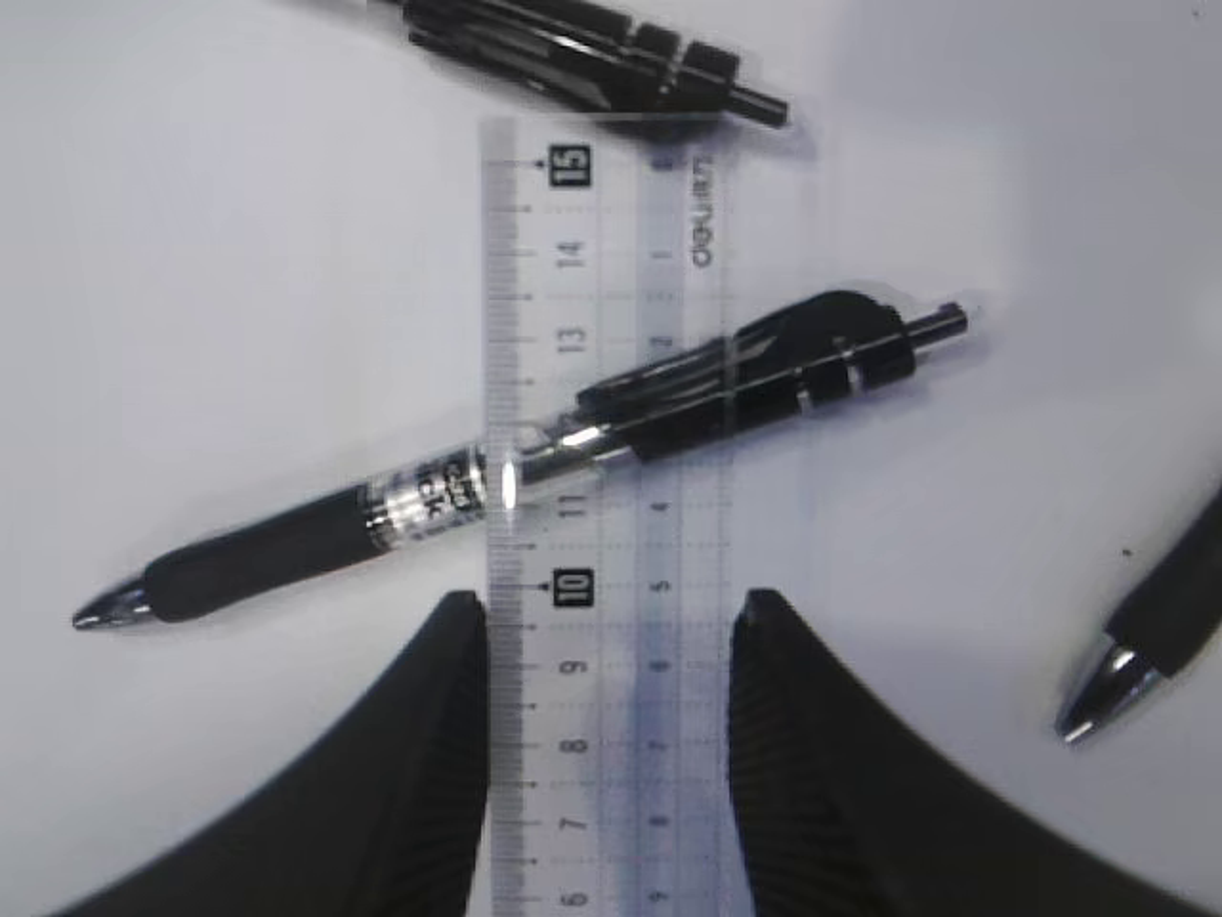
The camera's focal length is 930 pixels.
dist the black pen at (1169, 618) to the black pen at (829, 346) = 2.4 inches
